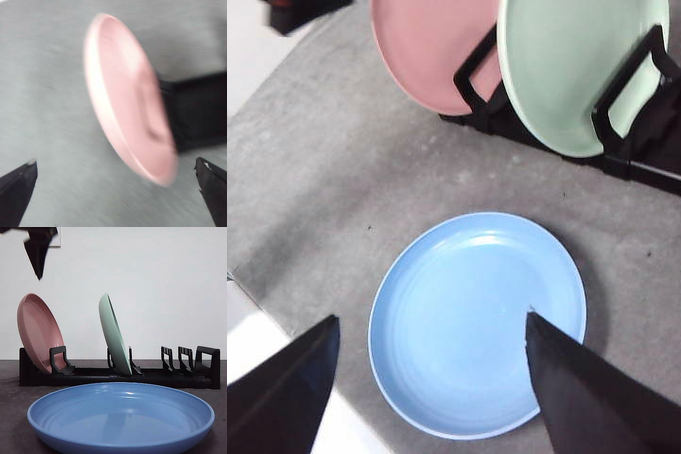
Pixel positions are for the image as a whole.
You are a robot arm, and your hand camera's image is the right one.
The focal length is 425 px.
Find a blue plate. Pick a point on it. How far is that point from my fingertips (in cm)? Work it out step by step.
Where the fingertips would meet: pixel (433, 328), depth ≈ 12.3 cm
Blue plate: pixel (478, 322), depth ≈ 38.2 cm
Ahead = object depth - fingertip depth = 38.2 - 12.3 = 25.9 cm
Right of the fingertips ≈ 4.2 cm
Down from the fingertips ≈ 5.7 cm
Distance = √(ahead² + right² + down²) = √(25.9² + 4.2² + 5.7²) = 26.9 cm
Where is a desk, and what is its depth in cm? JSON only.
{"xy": [289, 170], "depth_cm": 65.4}
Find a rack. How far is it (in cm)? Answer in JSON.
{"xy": [678, 141], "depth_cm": 38.2}
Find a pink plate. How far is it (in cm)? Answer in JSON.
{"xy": [428, 46], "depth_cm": 48.2}
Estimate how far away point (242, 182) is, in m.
0.70
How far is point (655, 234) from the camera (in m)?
0.36
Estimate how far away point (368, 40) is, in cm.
74.5
